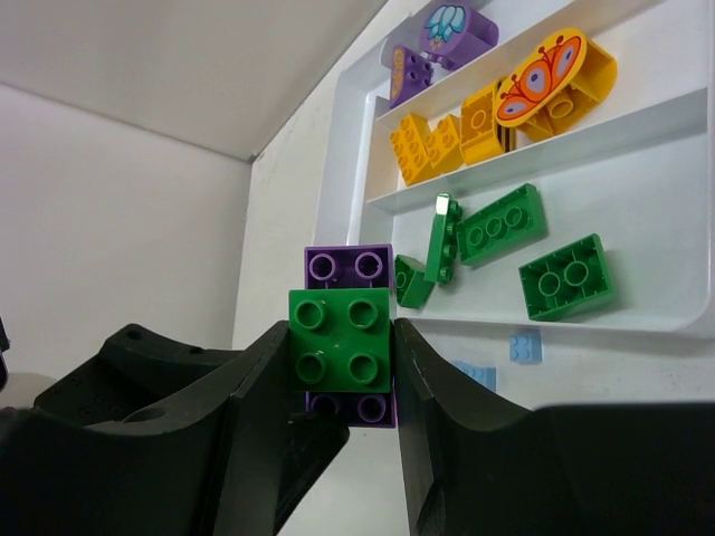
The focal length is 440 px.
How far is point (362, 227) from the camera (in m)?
0.392
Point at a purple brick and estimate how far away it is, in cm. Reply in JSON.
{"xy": [343, 267], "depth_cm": 15.8}
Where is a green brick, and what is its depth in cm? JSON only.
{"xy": [339, 324], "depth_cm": 13.9}
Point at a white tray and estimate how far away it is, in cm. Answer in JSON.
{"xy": [627, 178], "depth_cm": 23.2}
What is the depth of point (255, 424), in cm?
8.9
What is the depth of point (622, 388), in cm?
21.8
